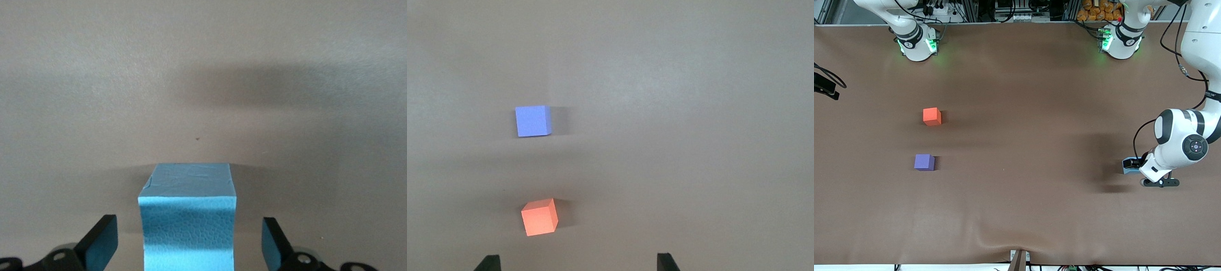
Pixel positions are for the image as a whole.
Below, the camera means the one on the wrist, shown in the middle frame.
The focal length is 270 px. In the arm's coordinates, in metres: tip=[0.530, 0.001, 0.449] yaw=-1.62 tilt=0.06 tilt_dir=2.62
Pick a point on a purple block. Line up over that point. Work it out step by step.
Purple block: pixel (533, 121)
Where the gripper would land: (595, 155)
Error right in the image: about -0.123 m
Error up in the image: about 0.079 m
Image right, in the arm's axes = (cos(yaw), sin(yaw)) = (cos(-1.62), sin(-1.62)) = (-0.049, -0.999)
Image up, in the arm's axes = (-sin(yaw), cos(yaw)) = (0.999, -0.049)
Move = error right * image right + error up * image up = -0.123 * (-0.049, -0.999) + 0.079 * (0.999, -0.049) = (0.085, 0.119) m
Goal = tip + move = (0.530, 0.001) + (0.085, 0.119) = (0.615, 0.120) m
Length of the move = sqrt(0.085^2 + 0.119^2) = 0.146 m
Lined up already (within 0.02 m)? 0.146 >= 0.02, so no
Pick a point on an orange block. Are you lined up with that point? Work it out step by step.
Orange block: pixel (539, 217)
Where the gripper would land: (595, 155)
Error right in the image: about -0.120 m
Error up in the image: about -0.128 m
Image right, in the arm's axes = (cos(yaw), sin(yaw)) = (cos(-1.62), sin(-1.62)) = (-0.049, -0.999)
Image up, in the arm's axes = (-sin(yaw), cos(yaw)) = (0.999, -0.049)
Move = error right * image right + error up * image up = -0.120 * (-0.049, -0.999) + (-0.128) * (0.999, -0.049) = (-0.122, 0.126) m
Goal = tip + move = (0.530, 0.001) + (-0.122, 0.126) = (0.408, 0.127) m
Length of the move = sqrt((-0.122)^2 + 0.126^2) = 0.175 m
Lined up (within 0.02 m)? 0.175 >= 0.02, so no
